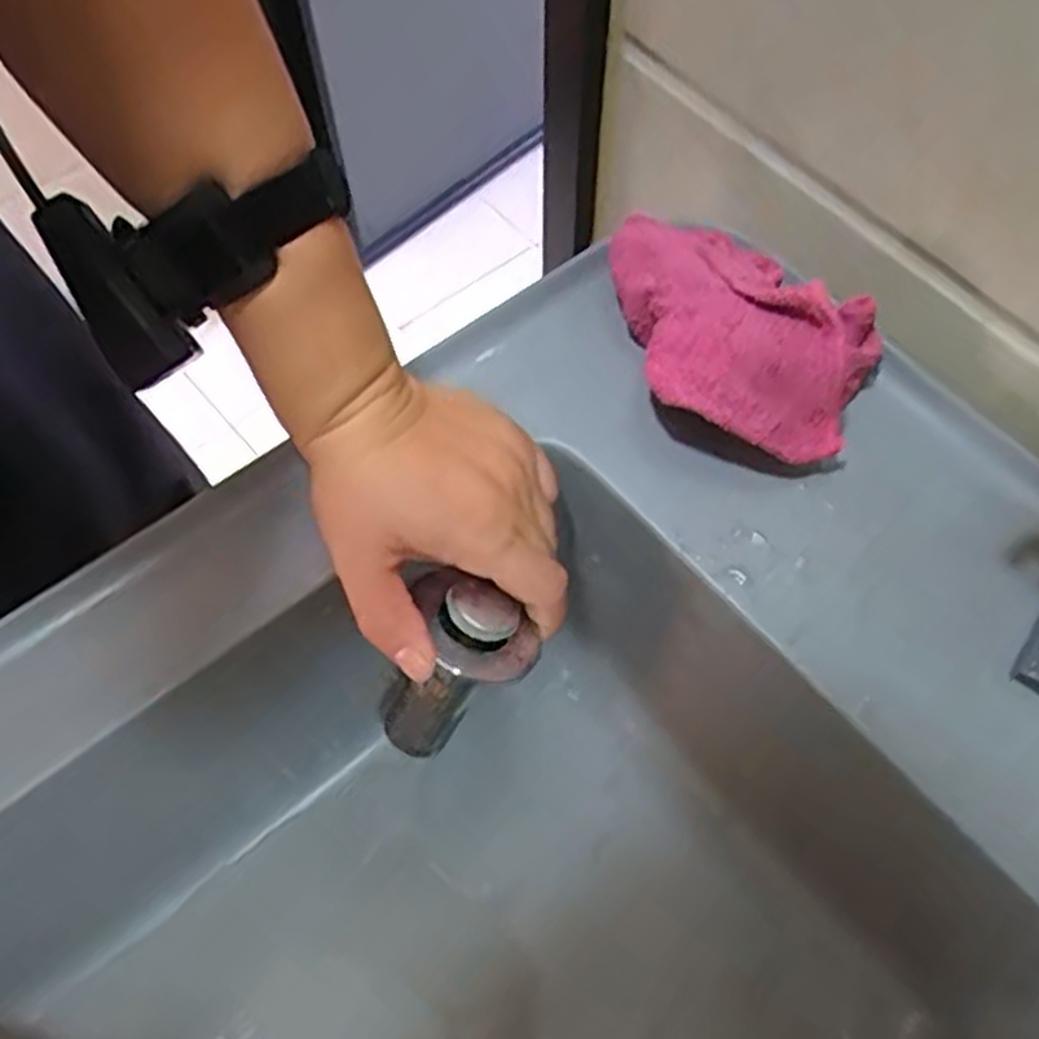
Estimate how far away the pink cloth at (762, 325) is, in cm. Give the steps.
Edges: (608, 248), (878, 364)
Physical size: about 13.3 cm
Apparent size = sqrt((878 - 608)^2 + (364 - 248)^2) = 294 px
Focal length: about 910 px
Distance from the camera = focal length * physical size / apparent size = 910 * 13.3 / 294 = 41.2 cm
